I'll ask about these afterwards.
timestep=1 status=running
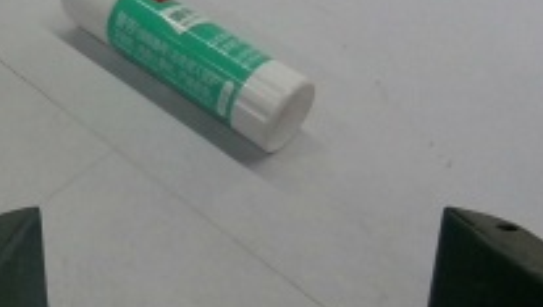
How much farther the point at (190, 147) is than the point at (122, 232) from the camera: 0.025 m.
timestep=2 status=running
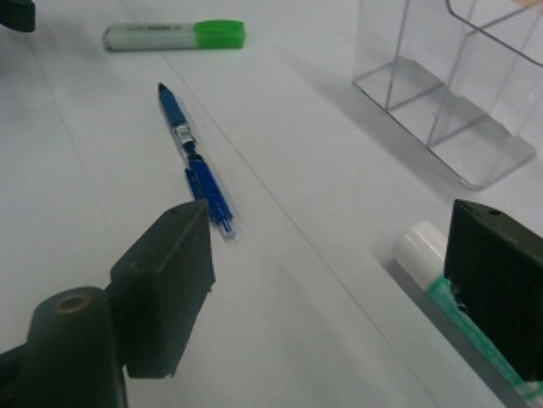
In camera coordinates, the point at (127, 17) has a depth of 0.358 m.
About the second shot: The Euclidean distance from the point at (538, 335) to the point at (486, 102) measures 0.144 m.
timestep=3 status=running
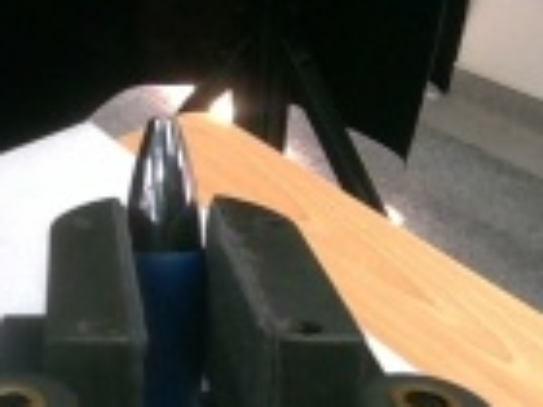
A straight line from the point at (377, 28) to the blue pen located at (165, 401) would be 1.322 m long.
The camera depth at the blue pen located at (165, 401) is 0.091 m.
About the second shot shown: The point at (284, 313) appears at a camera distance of 0.183 m.
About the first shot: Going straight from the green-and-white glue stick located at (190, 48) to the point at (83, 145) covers 0.046 m.
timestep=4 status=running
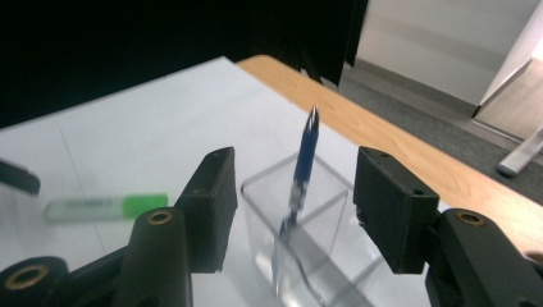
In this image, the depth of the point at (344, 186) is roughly 0.186 m.
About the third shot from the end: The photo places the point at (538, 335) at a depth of 0.067 m.
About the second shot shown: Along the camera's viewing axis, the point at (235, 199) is 0.225 m out.
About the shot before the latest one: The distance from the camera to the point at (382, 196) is 1.667 m.
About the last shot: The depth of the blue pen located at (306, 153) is 0.196 m.
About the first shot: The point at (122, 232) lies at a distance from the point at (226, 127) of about 0.050 m.
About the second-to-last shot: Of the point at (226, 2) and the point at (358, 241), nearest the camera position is the point at (358, 241).
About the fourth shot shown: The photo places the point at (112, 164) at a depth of 0.341 m.
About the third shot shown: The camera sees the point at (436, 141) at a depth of 1.828 m.
